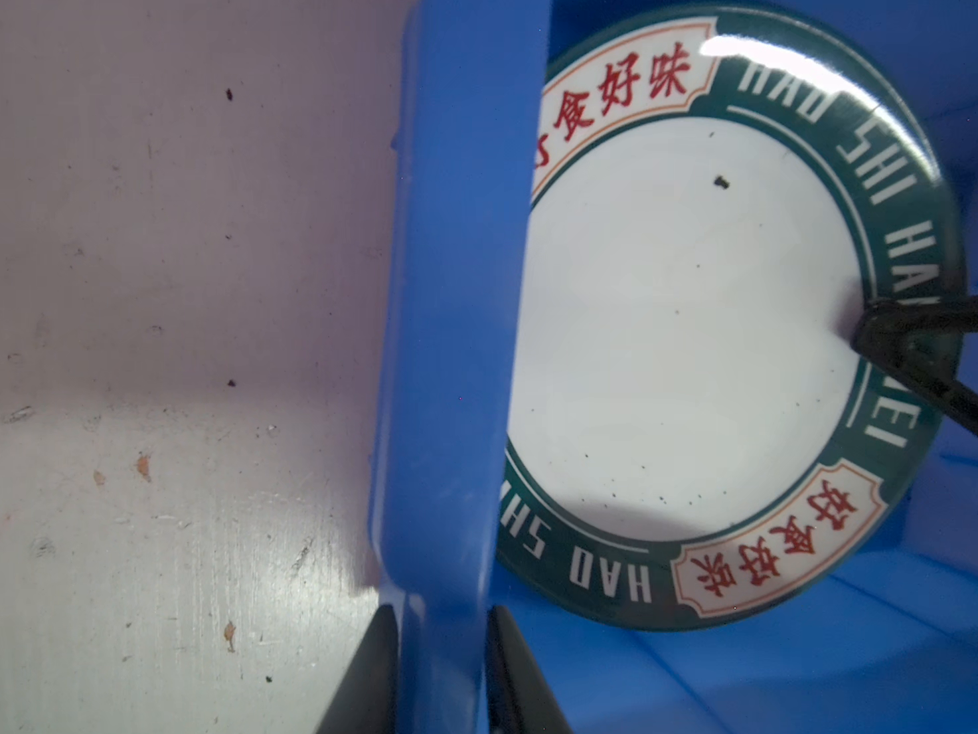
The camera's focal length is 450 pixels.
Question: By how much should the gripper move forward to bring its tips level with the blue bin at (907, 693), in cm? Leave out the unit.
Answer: 2.7

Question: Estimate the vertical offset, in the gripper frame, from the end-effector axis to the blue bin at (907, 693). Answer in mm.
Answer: 69 down

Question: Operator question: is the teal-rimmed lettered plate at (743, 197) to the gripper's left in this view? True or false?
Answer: False

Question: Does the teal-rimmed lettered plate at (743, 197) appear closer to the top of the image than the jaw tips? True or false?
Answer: True

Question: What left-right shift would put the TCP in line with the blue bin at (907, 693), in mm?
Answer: 158 to the right

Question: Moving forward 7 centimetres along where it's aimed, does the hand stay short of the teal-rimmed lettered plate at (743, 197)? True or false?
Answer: True

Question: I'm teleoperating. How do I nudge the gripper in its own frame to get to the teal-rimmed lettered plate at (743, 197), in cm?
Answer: 10.8 to the right, 7.1 up, 10.5 forward

